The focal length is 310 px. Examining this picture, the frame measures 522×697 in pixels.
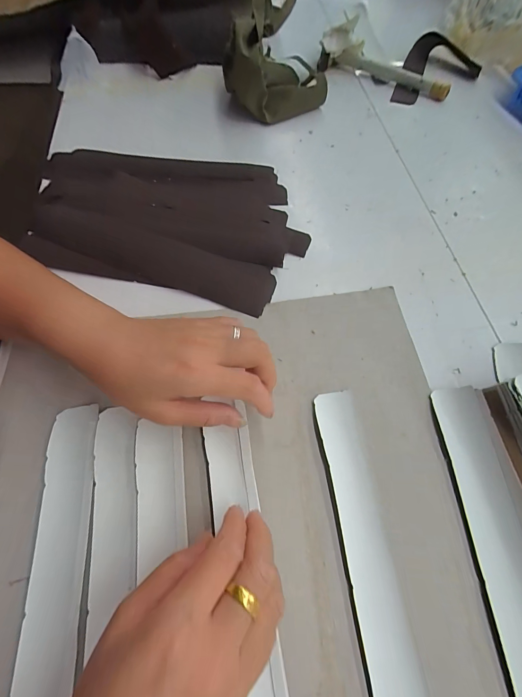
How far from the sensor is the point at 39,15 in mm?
498

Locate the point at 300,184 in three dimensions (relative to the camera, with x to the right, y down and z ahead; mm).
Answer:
(49, -201, 377)

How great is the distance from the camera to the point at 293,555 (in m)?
0.215

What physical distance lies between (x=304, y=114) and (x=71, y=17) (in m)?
0.411

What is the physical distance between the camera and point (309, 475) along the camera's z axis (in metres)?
0.237

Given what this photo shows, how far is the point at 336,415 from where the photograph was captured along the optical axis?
25.3 cm

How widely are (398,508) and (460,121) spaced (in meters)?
0.491

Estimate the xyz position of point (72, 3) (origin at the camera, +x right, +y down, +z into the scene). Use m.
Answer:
(-0.290, -0.530, 0.473)

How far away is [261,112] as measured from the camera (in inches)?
16.61

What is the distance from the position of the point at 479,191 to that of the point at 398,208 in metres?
0.106

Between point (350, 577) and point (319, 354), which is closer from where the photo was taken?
point (350, 577)

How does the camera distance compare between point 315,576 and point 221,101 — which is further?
point 221,101

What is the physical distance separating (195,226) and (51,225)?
15.1 centimetres

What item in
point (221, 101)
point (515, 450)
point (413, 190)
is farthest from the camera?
point (221, 101)

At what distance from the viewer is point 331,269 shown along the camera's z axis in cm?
32.2

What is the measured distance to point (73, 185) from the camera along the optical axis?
368 millimetres

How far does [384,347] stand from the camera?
0.282m

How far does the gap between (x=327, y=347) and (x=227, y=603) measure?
7.79 inches

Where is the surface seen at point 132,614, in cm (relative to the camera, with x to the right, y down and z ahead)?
(-6.4, 13.2, 15.3)

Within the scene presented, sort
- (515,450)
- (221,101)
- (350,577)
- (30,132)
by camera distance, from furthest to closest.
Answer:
1. (30,132)
2. (221,101)
3. (515,450)
4. (350,577)

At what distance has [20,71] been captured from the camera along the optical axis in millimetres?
539

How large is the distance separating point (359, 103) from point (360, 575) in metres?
0.559

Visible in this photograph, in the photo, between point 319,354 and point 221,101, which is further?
point 221,101
